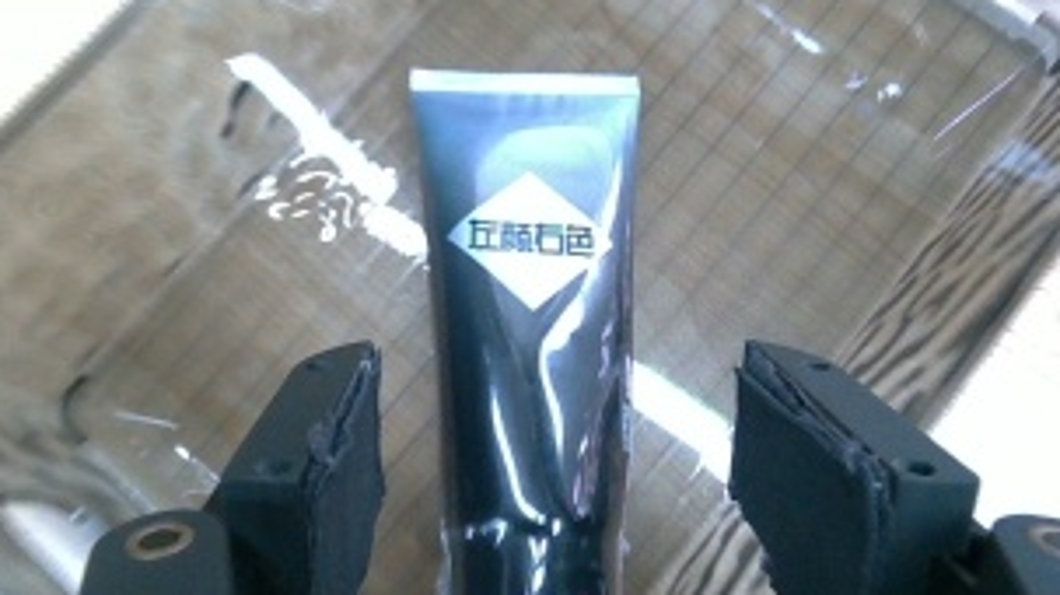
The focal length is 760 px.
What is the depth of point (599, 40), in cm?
21.5
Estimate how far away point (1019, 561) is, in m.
0.063
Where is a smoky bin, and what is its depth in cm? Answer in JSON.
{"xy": [15, 267], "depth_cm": 15.6}
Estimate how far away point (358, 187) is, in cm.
20.9
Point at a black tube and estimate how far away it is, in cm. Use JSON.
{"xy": [533, 341], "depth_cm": 17.4}
